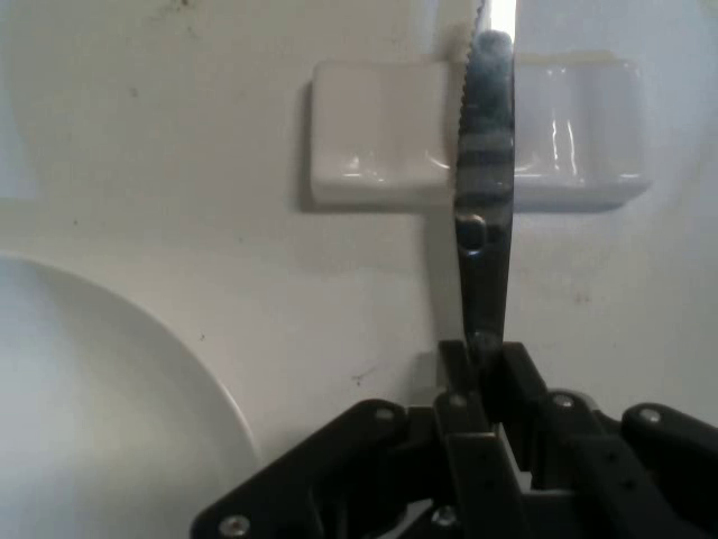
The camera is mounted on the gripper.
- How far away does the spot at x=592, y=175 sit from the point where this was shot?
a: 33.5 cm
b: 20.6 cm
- b
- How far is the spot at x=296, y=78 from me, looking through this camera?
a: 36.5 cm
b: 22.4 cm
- b
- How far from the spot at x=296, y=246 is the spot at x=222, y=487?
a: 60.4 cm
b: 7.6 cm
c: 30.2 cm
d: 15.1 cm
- b
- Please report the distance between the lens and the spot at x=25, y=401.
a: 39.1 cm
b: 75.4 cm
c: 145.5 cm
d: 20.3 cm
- d
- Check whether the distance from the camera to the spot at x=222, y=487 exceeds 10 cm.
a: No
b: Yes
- b
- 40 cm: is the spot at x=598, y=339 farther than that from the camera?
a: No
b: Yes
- a
